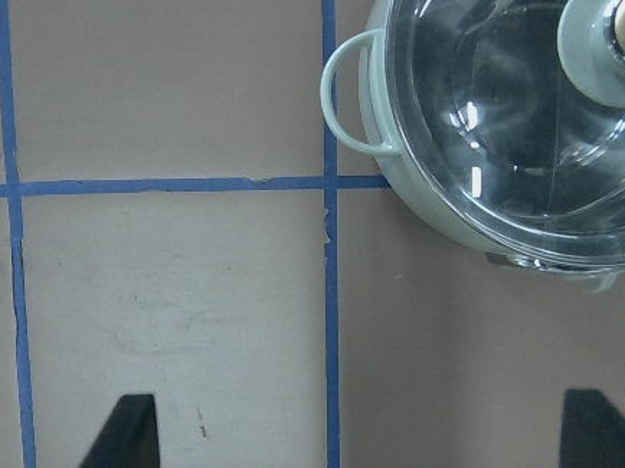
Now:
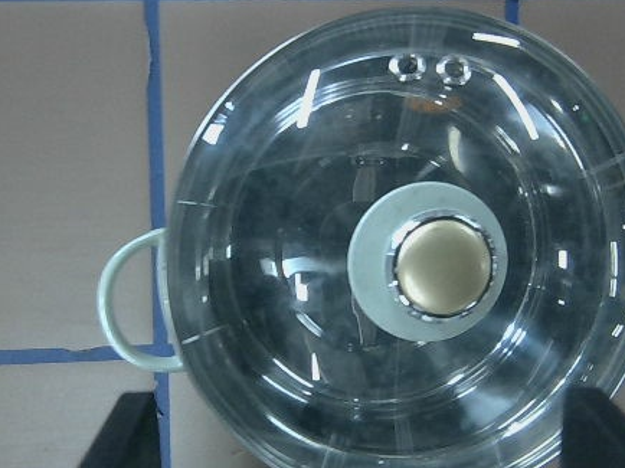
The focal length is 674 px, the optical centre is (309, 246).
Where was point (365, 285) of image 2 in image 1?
[573, 56]
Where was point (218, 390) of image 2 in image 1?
[426, 168]
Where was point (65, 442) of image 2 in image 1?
[246, 262]
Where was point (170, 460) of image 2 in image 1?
[337, 280]
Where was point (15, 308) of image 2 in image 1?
[204, 141]
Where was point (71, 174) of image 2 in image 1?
[255, 19]
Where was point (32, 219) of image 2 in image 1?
[220, 60]
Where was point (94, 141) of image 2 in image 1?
out of view
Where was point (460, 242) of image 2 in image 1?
out of view
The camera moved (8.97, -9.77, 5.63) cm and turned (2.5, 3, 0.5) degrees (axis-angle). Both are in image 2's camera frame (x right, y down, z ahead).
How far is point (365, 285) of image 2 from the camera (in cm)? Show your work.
Match in image 1: (573, 56)
Lens distortion: small
Corrected for the turn = (573, 56) rotated by (-2.5, -3, -0.5) degrees = (529, 89)
Parallax in y = 89 - 285 = -196 px
Pixels from centre = 89 - 246 = -157 px
Depth = (focal length * move down - pixels from centre * move ahead) / parallax = (674 * (-9.77) - (-157) * 5.63) / (-196) = (-6584.98 - (-883.91)) / (-196) = -5701.07 / (-196) = 29.1 cm
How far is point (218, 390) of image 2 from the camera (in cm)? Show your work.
Match in image 1: (426, 168)
Lens distortion: small
Corrected for the turn = (426, 168) rotated by (-2.5, -3, -0.5) degrees = (389, 197)
Parallax in y = 197 - 390 = -193 px
Pixels from centre = 197 - 246 = -49 px
Depth = (focal length * move down - pixels from centre * move ahead) / parallax = (674 * (-9.77) - (-49) * 5.63) / (-193) = (-6584.98 - (-275.87)) / (-193) = -6309.11 / (-193) = 32.7 cm
